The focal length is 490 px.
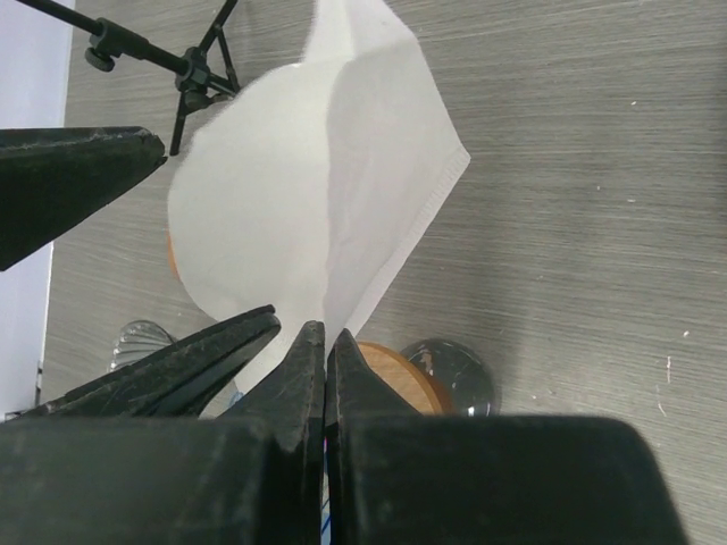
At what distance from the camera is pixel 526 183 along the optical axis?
0.36m

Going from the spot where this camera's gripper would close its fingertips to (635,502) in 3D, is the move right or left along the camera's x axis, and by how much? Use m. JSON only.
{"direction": "right", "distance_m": 0.028}

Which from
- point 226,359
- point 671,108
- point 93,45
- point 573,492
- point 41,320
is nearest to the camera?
point 573,492

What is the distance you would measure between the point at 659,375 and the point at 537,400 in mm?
78

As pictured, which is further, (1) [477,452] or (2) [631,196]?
(2) [631,196]

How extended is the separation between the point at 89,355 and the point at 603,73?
0.64 m

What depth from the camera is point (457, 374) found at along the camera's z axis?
14.63 inches

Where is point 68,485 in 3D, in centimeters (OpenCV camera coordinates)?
(-1.9, 1.4, 3.0)

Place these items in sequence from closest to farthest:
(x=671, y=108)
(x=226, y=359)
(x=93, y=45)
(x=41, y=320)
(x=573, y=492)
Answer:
(x=573, y=492), (x=226, y=359), (x=671, y=108), (x=93, y=45), (x=41, y=320)

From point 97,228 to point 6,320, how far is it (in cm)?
23.0

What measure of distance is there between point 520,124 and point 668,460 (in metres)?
0.25

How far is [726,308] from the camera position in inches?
12.13

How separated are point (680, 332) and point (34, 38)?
0.82 metres

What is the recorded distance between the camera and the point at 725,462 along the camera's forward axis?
12.08 inches

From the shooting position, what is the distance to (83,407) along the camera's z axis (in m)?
0.09

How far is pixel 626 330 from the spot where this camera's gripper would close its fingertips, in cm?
26.2

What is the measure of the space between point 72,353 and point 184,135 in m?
0.34

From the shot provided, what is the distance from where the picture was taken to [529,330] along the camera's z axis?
362 mm

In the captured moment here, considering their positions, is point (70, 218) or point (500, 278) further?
point (500, 278)

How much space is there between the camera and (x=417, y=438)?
0.03 m

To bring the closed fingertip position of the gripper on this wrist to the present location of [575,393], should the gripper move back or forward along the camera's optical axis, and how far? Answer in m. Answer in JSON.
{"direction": "forward", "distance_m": 0.198}

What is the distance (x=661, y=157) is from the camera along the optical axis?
32.6 cm

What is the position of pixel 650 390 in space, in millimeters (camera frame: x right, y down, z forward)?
(186, 76, 326)

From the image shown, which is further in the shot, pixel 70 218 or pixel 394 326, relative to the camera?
pixel 394 326

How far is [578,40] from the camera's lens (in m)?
0.35

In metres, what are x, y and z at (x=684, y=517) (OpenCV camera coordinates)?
(0.202, 0.154, 0.315)

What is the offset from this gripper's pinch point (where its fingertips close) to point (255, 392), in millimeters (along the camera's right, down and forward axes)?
(-9, 3, -57)
